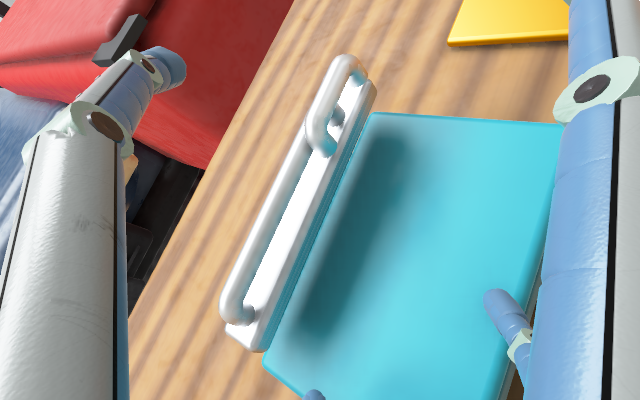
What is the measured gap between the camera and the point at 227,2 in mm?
741

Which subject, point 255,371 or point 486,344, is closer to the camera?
point 486,344

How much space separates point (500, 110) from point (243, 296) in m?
0.286

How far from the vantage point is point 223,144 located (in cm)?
55.0

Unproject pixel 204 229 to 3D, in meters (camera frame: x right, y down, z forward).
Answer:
(-0.165, 0.042, 0.492)

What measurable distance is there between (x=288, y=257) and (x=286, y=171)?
2.36 inches

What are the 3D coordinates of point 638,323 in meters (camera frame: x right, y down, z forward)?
(0.033, 0.013, 0.036)

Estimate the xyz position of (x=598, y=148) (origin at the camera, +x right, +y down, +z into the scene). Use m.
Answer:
(0.041, -0.008, 0.051)

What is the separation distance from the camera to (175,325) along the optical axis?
44.7 cm

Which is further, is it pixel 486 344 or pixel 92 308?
pixel 486 344

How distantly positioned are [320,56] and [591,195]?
50.7cm

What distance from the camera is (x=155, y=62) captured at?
0.116 metres

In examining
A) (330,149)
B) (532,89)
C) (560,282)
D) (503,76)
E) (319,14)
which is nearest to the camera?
(560,282)

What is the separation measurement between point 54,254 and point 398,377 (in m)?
0.216

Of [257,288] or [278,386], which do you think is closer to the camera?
[257,288]

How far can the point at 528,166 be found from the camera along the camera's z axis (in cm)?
22.4

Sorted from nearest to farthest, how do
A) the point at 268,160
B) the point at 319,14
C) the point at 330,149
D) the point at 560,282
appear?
the point at 560,282 < the point at 330,149 < the point at 268,160 < the point at 319,14

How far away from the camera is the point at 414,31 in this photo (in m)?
0.427

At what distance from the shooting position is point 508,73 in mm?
339

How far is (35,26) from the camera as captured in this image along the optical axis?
1.065 meters

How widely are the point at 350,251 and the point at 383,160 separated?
80mm

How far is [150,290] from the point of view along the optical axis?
50.2 cm

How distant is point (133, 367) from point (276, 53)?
20.07 inches
